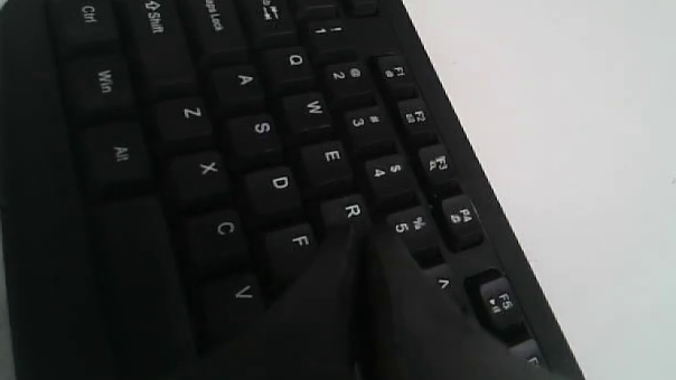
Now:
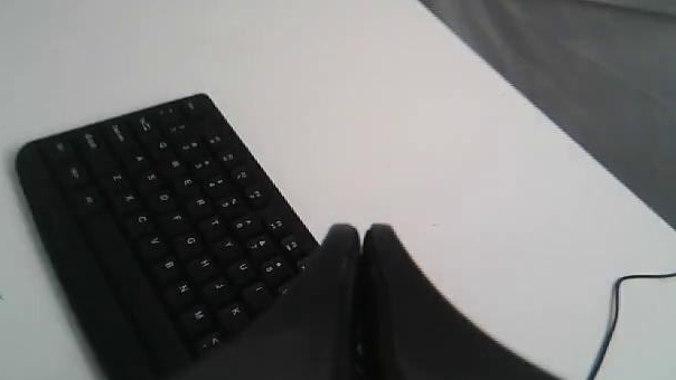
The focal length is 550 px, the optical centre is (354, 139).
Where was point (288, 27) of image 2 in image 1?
out of view
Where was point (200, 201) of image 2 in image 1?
[350, 207]
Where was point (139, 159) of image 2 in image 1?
[244, 80]
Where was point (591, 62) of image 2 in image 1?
out of view
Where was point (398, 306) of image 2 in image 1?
on the gripper
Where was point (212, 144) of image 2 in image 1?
[387, 80]
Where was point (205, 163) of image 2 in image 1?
[369, 119]
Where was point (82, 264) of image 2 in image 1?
[71, 314]
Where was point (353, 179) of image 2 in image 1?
[614, 201]
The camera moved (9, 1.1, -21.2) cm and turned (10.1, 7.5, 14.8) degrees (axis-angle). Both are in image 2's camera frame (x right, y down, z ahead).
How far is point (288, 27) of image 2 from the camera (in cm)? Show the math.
Same point in image 1: out of view, so can't triangulate
Depth by eye ≈ 57.2 cm
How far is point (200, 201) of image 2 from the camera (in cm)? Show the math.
Same point in image 1: (350, 207)
Lens distortion: small
Corrected for the turn = (350, 207) rotated by (-10.1, -7.5, -14.8) degrees = (308, 317)
Disparity in y = 317 - 201 = 116 px
Pixels from centre = 317 - 139 = 178 px
Depth = (focal length * move down - pixels from centre * move ahead) / disparity = (550 * 1.1 - 178 * (-21.2)) / 116 = (605 - (-3773.6)) / 116 = 4378.6 / 116 = 37.7 cm
